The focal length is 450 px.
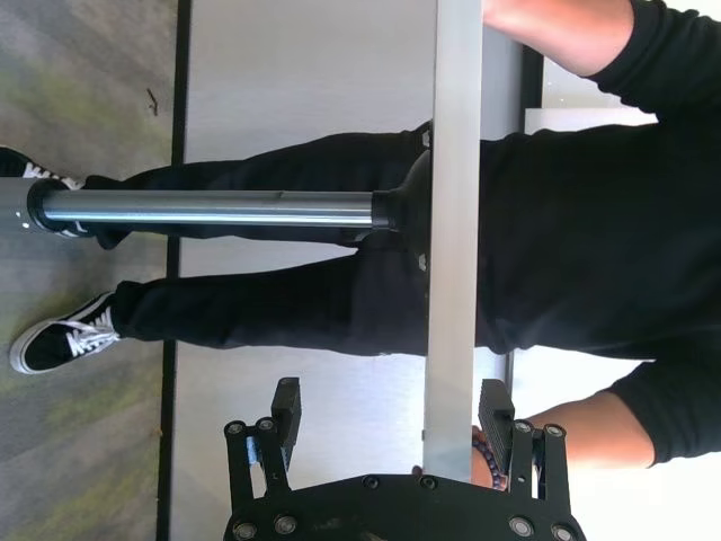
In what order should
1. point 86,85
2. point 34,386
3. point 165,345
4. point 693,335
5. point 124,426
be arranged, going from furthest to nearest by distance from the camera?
1. point 165,345
2. point 124,426
3. point 86,85
4. point 34,386
5. point 693,335

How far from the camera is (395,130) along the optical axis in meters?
1.219

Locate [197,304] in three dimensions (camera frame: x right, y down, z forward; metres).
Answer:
(-0.284, 0.056, 0.775)

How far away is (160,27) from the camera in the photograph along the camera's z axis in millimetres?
1221

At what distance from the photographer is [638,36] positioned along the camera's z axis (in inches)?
18.83

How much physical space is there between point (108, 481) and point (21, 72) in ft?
3.075

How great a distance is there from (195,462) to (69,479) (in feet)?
1.266

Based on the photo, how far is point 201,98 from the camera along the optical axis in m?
1.308

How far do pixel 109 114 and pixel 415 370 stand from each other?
39.22 inches

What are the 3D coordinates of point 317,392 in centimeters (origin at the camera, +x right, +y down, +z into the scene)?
(-12.2, 33.7, 125.2)

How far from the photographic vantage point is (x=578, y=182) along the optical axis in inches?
21.33

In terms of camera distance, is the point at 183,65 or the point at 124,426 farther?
the point at 183,65

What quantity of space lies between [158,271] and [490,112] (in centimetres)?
101.6

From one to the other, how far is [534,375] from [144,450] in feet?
3.542

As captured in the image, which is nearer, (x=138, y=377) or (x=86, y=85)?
(x=86, y=85)

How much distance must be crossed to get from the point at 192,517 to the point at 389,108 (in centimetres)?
132.2

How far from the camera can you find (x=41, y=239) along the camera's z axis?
88.0cm

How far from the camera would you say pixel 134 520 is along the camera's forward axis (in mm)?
1204

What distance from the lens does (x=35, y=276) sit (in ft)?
2.860

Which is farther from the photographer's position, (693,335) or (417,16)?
(417,16)

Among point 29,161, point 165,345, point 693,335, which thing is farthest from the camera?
point 165,345

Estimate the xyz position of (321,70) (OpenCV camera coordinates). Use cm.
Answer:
(-11.0, -57.1, 124.9)

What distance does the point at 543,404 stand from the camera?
114.1 cm
